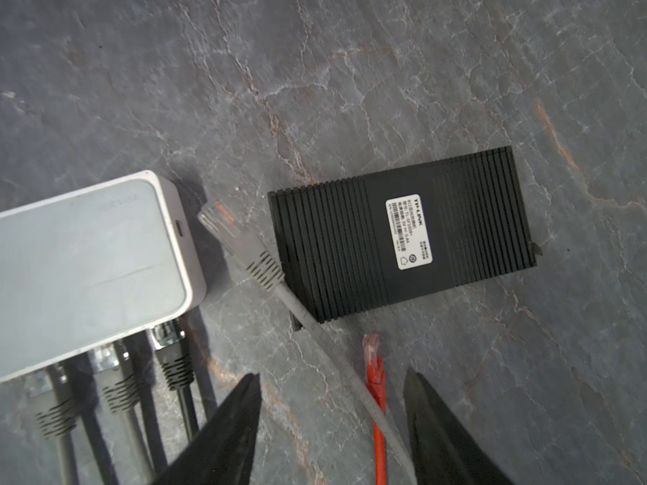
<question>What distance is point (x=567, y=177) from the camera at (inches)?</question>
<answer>7.3</answer>
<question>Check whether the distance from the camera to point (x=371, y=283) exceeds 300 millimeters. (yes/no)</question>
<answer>No</answer>
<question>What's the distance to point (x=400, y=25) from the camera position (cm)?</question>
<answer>17.5</answer>
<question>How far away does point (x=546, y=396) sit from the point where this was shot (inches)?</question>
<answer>7.0</answer>
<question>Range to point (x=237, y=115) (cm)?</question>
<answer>16.3</answer>
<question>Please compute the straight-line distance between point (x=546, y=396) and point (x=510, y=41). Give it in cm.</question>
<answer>22.9</answer>
